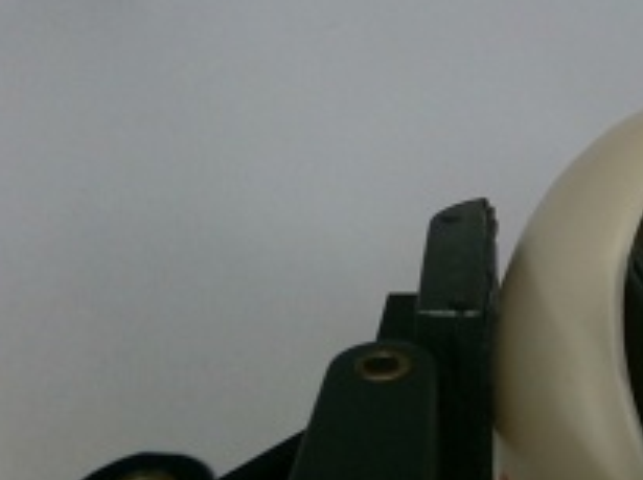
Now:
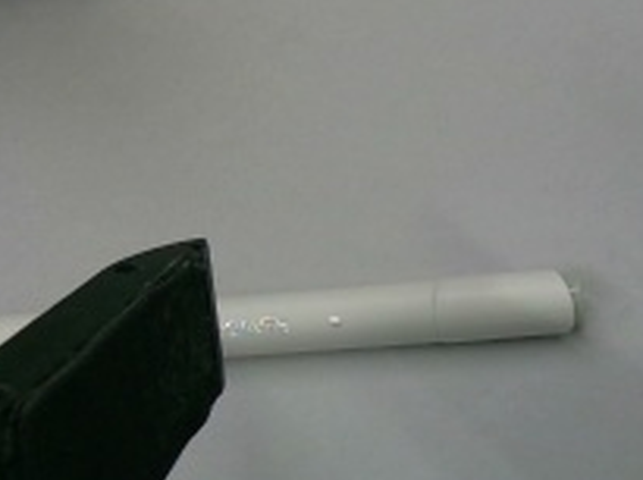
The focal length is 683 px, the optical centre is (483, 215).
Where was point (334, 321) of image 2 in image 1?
out of view
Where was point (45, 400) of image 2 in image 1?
on the gripper
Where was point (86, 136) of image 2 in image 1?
out of view
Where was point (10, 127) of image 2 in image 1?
out of view
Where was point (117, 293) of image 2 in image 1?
on the gripper
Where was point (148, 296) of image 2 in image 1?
on the gripper
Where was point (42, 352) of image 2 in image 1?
on the gripper
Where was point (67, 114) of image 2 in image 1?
out of view
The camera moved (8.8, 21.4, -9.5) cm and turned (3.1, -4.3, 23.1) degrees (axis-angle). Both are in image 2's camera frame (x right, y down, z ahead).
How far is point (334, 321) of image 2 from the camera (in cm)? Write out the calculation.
Same point in image 1: out of view, so can't triangulate
Depth ≈ 13.7 cm
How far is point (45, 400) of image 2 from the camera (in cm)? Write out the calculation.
Same point in image 1: it moves with the camera, so can't triangulate
Depth ≈ 5.9 cm
